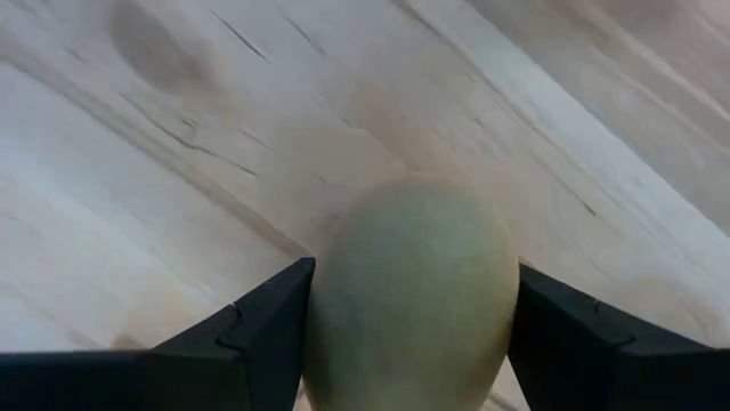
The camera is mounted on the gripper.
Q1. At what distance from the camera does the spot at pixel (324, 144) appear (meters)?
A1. 0.113 meters.

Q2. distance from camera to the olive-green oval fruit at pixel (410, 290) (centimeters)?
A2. 7.6 centimeters.

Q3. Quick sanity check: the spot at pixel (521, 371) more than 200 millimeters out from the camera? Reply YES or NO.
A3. NO.

